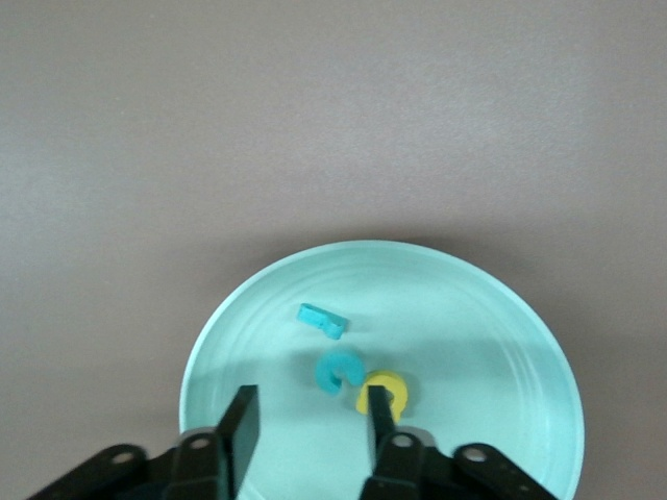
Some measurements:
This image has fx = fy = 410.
In the eye-in-hand camera, how far vertically is the green plate at (520, 353) from the gripper's approach line?
0.013 meters up
Could you tell me how far to the left or right the green plate at (520, 353) is from the fingers?
0.098 meters to the right
How far in front of the end effector tip, along its axis, is the green plate at (520, 353)?
approximately 0.029 meters
